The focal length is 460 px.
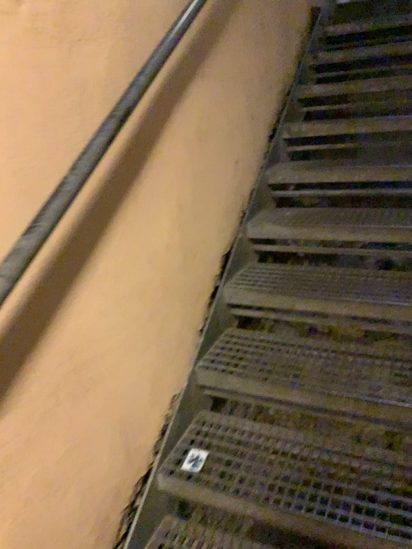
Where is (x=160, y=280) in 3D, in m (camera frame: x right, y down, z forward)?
(-0.14, 0.04, 1.41)

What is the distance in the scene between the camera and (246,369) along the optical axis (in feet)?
4.96

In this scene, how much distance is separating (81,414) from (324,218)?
1220 millimetres

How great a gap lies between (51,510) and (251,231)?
119cm

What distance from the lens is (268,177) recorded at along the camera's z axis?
2078 mm

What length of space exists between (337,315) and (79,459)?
91cm

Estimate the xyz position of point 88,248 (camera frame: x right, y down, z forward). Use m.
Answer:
(-0.28, -0.05, 1.08)

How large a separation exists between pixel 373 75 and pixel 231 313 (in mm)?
1682

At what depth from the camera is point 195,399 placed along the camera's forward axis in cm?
148

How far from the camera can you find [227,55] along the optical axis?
71.5 inches

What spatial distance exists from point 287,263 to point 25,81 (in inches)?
48.7

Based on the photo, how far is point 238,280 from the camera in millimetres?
1727

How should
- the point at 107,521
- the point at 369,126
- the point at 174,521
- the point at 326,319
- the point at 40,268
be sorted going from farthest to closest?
the point at 369,126 → the point at 326,319 → the point at 174,521 → the point at 107,521 → the point at 40,268

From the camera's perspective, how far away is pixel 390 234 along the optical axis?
1.68 metres

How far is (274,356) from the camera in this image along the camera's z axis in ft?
5.15

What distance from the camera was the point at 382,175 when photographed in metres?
1.91

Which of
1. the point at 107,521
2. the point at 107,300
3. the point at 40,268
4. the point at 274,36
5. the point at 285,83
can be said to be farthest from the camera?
the point at 285,83

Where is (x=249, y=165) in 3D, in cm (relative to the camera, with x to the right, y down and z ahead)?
(20, -47, 207)

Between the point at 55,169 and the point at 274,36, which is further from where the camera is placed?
the point at 274,36

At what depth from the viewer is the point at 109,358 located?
1173 millimetres

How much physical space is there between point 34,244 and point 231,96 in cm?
130

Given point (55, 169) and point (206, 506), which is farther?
point (206, 506)

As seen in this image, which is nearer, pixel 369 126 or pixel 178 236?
pixel 178 236
